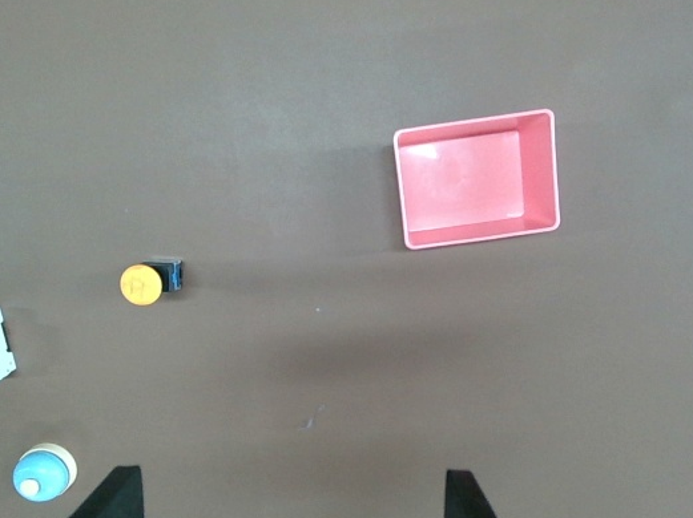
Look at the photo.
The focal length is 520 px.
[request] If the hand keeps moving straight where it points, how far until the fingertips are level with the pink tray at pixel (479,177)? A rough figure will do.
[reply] Estimated 39 centimeters.
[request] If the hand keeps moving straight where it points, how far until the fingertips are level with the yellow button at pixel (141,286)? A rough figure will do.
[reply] Estimated 32 centimeters.
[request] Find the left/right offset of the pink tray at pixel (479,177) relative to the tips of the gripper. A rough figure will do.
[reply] It comes to 17 centimeters right.
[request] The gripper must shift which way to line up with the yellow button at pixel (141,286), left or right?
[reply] Left, no doubt.
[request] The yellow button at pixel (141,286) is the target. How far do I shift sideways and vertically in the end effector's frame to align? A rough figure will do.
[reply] Go 17 centimeters left and 3 centimeters up.
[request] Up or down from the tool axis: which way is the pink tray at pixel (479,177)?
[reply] Move the gripper up.
